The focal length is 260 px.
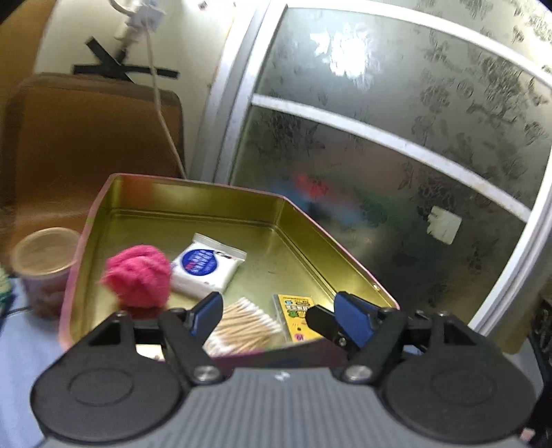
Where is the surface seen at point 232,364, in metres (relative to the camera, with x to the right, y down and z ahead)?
(-0.031, 0.078, 0.141)

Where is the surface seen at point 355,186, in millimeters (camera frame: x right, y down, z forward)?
(131, -89, 447)

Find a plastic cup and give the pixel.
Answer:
(42, 265)

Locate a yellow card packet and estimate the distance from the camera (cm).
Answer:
(293,310), 28.1 cm

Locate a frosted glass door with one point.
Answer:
(396,137)

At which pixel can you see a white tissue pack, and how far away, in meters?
(206, 267), 0.286 meters

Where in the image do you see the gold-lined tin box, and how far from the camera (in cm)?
[310,234], 38.7 cm

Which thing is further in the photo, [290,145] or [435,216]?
[290,145]

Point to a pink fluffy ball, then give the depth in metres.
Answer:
[137, 278], 0.190 metres

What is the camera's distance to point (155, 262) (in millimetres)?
210

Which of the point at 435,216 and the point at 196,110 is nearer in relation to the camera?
the point at 435,216

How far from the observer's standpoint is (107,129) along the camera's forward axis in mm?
315

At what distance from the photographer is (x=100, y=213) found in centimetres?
24.4

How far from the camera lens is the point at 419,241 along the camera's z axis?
0.406 meters

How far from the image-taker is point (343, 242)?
0.485 m

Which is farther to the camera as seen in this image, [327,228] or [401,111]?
[327,228]

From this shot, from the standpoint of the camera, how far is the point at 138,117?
35.1 cm

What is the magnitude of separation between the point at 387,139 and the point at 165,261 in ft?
1.270

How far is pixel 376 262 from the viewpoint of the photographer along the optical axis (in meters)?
0.458

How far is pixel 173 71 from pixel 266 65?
0.202m

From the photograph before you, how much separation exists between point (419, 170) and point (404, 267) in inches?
6.93

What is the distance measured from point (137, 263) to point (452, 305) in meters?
0.493

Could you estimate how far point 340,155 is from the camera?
44.7 cm
